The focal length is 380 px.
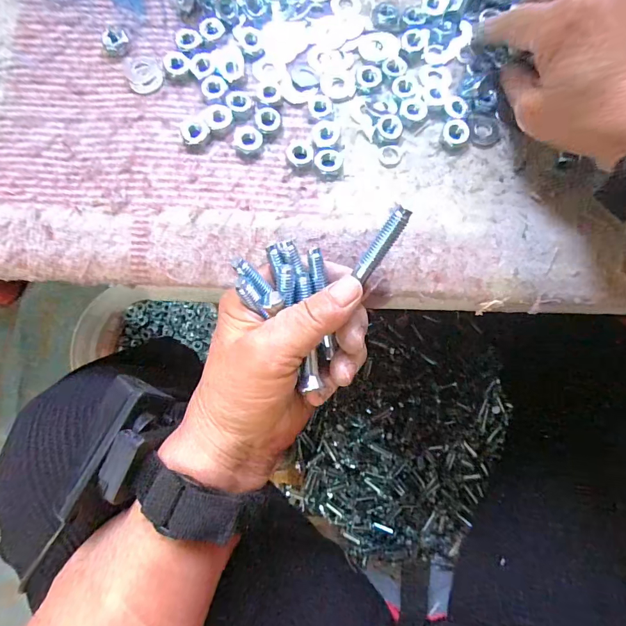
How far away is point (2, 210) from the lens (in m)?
0.214

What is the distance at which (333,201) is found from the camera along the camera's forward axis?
23.3 cm

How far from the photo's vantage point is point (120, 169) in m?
0.229

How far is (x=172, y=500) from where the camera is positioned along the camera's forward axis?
17.5 centimetres

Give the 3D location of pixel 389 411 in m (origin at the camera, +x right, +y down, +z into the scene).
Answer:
(0.114, 0.147, 0.571)

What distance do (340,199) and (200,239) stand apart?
3.41 inches

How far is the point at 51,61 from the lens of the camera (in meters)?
0.247

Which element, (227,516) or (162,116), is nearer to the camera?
(227,516)

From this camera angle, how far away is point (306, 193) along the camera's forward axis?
23.3 cm

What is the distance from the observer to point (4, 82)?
24.2 cm

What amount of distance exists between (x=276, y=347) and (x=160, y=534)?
0.102 meters

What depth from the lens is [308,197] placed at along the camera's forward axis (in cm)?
23.2

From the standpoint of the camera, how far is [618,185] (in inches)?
7.51

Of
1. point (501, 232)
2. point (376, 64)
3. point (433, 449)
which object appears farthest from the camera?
point (433, 449)

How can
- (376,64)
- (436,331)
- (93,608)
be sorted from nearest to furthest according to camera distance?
(93,608) → (376,64) → (436,331)

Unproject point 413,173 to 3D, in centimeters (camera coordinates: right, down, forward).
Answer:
(6.3, -8.7, 24.0)

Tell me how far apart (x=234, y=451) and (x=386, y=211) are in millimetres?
157

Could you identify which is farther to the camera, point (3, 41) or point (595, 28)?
point (3, 41)

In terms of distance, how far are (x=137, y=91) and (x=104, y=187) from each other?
0.070 metres

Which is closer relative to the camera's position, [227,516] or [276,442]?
[227,516]

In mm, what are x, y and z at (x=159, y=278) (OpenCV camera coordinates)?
(-88, -20, 220)

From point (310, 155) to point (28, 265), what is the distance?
0.174 metres

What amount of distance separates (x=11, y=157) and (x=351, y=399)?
49.7 cm
